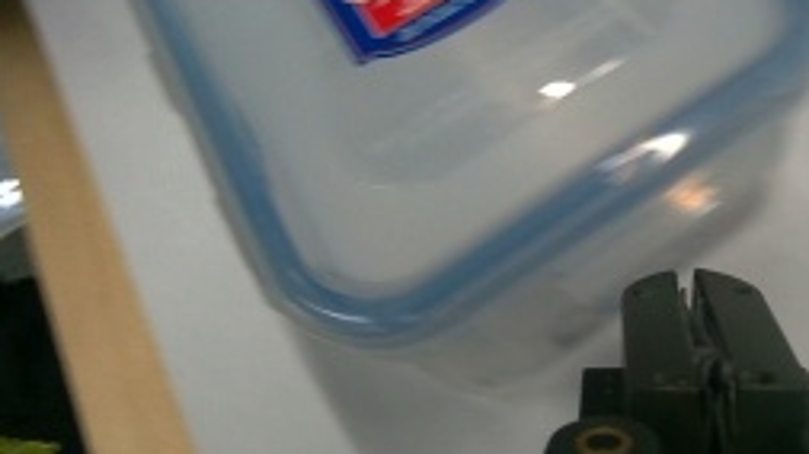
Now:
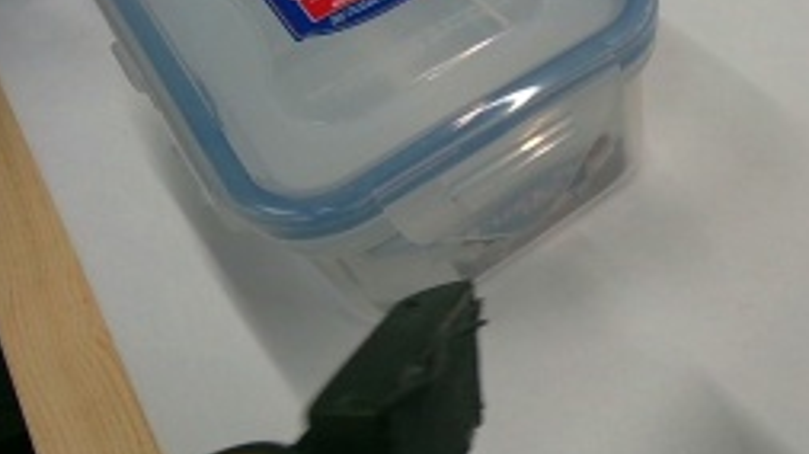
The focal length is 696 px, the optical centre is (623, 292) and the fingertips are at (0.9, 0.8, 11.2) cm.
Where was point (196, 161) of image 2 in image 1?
[241, 235]
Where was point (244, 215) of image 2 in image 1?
[304, 321]
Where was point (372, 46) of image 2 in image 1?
[458, 71]
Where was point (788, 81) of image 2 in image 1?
out of view
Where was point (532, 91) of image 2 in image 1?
[675, 143]
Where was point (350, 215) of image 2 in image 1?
[435, 323]
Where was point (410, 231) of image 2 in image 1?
[513, 328]
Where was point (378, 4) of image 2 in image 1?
[461, 12]
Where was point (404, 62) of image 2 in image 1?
[504, 93]
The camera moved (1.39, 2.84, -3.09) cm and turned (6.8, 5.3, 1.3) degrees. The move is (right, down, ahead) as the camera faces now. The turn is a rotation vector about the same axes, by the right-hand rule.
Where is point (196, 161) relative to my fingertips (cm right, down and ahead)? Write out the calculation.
Same point in image 1: (241, 235)
Lens distortion: small
Corrected for the turn = (241, 235) rotated by (-6.8, -5.3, -1.3) degrees = (153, 327)
Parallax in y = 327 - 161 = 166 px
Pixels from centre = 327 - 292 = 35 px
Depth = (focal length * move down - pixels from centre * move ahead) / parallax = (696 * 2.84 - 35 * (-3.09)) / 166 = (1976.64 - (-108.15)) / 166 = 2084.79 / 166 = 12.6 cm
Right of the camera = (x - centre x) * depth / focal length = (196 - 623) * 12.6 / 696 = -7.7 cm
Down from the camera = (y - centre y) * depth / focal length = (161 - 292) * 12.6 / 696 = -2.4 cm
Offset = (right, down, depth) - fingertips = (-7.7, -2.4, 12.6) - (0.9, 0.8, 11.2) = (-8.6, -3.2, 1.4) cm
Between the fingers? no
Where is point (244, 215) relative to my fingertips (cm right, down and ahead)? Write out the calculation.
Same point in image 1: (304, 321)
Lens distortion: small
Corrected for the turn = (304, 321) rotated by (-6.8, -5.3, -1.3) degrees = (219, 417)
Parallax in y = 417 - 215 = 202 px
Pixels from centre = 417 - 292 = 125 px
Depth = (focal length * move down - pixels from centre * move ahead) / parallax = (696 * 2.84 - 125 * (-3.09)) / 202 = (1976.64 - (-386.25)) / 202 = 2362.89 / 202 = 11.7 cm
Right of the camera = (x - centre x) * depth / focal length = (244 - 623) * 11.7 / 696 = -6.4 cm
Down from the camera = (y - centre y) * depth / focal length = (215 - 292) * 11.7 / 696 = -1.3 cm
Offset = (right, down, depth) - fingertips = (-6.4, -1.3, 11.7) - (0.9, 0.8, 11.2) = (-7.3, -2.1, 0.5) cm
Between the fingers? no
